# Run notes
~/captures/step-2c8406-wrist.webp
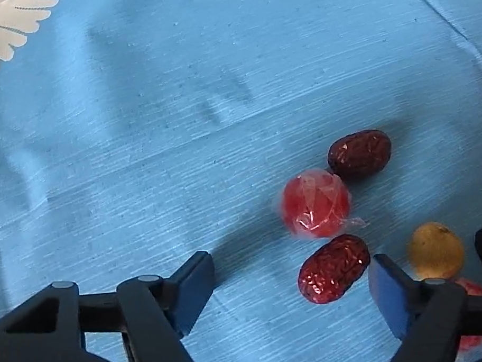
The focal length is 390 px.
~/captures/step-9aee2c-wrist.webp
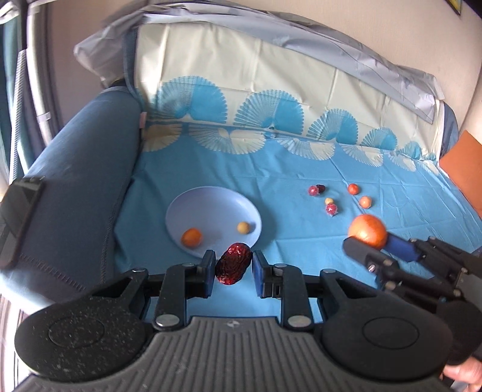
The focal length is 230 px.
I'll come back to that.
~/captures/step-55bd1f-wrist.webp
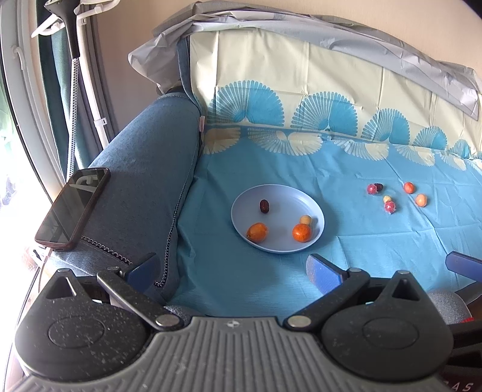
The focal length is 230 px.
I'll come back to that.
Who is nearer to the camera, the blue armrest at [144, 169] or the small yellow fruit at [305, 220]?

the blue armrest

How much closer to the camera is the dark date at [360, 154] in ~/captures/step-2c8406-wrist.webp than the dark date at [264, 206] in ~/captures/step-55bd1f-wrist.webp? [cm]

31.3 centimetres

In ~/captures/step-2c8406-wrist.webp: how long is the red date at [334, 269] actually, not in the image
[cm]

3.3 centimetres

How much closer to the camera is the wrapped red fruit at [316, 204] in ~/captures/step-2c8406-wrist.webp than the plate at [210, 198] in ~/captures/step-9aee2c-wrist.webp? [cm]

36.7 centimetres

